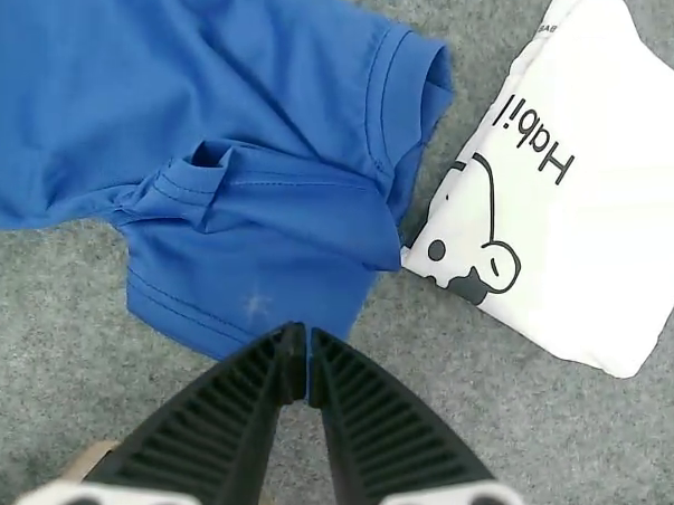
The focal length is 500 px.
Camera-to-point (667, 115) range, in mm? Answer in JSON.
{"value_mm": 278}
How far does the camera sit from point (165, 197), in mm? Answer in JSON.
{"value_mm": 235}
Give an estimate of the distance between point (658, 39) and point (165, 197). In mm, please. Answer in JSON.
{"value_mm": 295}
Depth of point (658, 39) from the viewer, in mm? Answer in JSON.
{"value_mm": 298}
Point (226, 489) or point (15, 327): which one is farther away from the camera? Answer in JSON.
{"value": "point (15, 327)"}
Find the depth of point (143, 83). In mm, please. Answer in JSON.
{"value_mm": 241}
In the actual world, point (143, 83) is how far from point (404, 257), in mm? Answer in JSON.
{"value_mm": 153}
